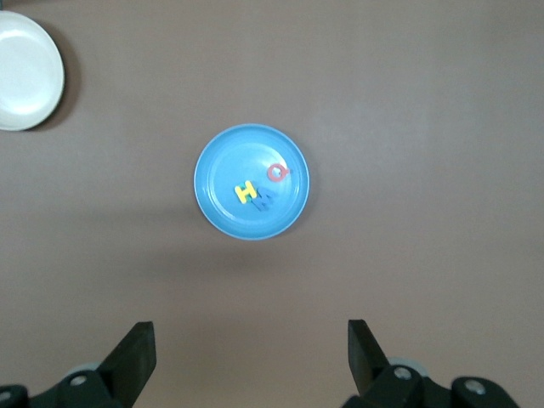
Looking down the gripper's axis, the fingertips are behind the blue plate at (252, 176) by 43 centimetres.
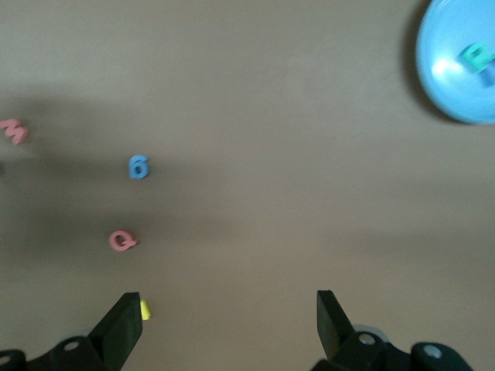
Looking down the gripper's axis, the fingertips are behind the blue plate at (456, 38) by 24 centimetres.
